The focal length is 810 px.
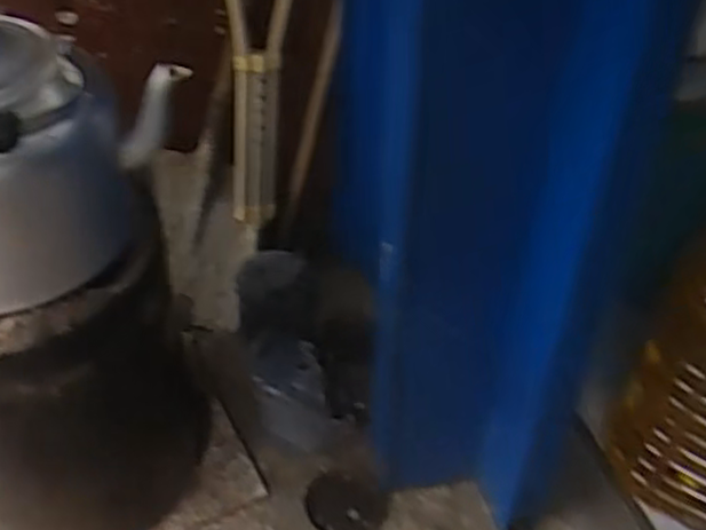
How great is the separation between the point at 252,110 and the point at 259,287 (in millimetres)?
310

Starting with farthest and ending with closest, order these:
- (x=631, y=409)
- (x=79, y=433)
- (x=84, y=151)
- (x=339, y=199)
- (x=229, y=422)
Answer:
(x=339, y=199) → (x=229, y=422) → (x=631, y=409) → (x=79, y=433) → (x=84, y=151)

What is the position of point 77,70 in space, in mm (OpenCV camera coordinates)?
(-269, -189, 763)

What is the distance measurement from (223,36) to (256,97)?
22.3 cm

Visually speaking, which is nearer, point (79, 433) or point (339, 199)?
point (79, 433)

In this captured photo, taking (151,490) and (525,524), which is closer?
(151,490)

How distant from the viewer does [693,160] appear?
1.16m

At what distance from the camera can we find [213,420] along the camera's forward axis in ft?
4.18

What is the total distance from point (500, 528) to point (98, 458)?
1.911ft

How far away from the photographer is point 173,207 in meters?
1.48

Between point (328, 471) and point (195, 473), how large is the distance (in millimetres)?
198

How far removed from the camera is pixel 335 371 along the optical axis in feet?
4.51

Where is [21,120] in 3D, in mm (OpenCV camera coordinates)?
(-300, -130, 705)

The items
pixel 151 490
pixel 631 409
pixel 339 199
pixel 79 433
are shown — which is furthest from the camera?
pixel 339 199

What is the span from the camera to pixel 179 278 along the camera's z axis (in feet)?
4.64

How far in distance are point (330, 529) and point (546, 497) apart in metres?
0.30

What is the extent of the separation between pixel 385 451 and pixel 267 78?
590 millimetres

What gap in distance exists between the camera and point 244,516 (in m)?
1.17

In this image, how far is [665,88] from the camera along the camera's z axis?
1079 mm

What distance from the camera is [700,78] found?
1.06m

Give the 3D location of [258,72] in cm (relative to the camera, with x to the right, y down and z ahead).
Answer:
(-14.6, -29.2, 121.5)

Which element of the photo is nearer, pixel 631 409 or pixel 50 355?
pixel 50 355

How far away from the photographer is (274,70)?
120.7 cm
